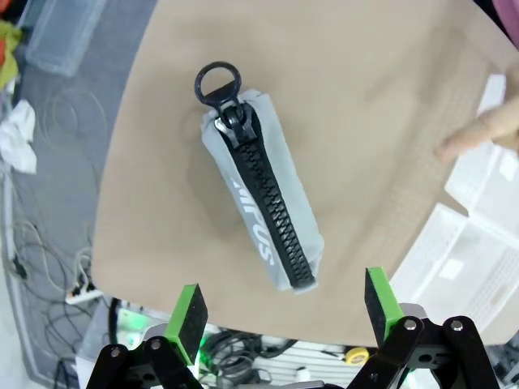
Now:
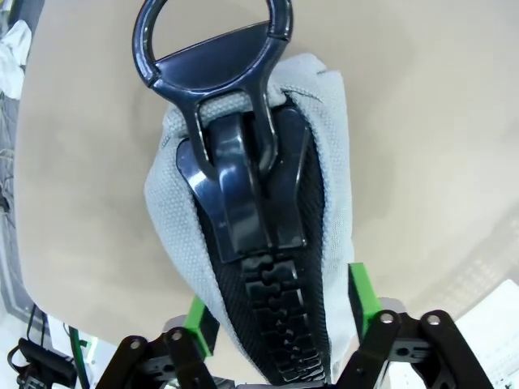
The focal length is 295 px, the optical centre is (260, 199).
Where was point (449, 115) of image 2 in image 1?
[330, 102]
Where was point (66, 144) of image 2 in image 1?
[144, 149]
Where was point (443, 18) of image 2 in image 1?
[313, 57]
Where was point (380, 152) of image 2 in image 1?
[299, 128]
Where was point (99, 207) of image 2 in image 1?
[161, 183]
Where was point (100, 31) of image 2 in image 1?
[162, 91]
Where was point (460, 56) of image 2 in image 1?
[327, 72]
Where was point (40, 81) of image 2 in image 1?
[129, 117]
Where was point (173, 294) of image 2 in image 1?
[205, 240]
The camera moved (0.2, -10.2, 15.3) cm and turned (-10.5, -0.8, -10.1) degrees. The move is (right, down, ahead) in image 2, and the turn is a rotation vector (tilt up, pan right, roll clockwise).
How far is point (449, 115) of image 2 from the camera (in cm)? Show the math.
In image 1: (330, 102)
Lens distortion: too large to triangulate
Depth by eye ≈ 13.4 cm
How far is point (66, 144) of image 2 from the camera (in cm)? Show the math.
In image 1: (144, 149)
Lens distortion: too large to triangulate
Depth by eye ≈ 14.2 cm
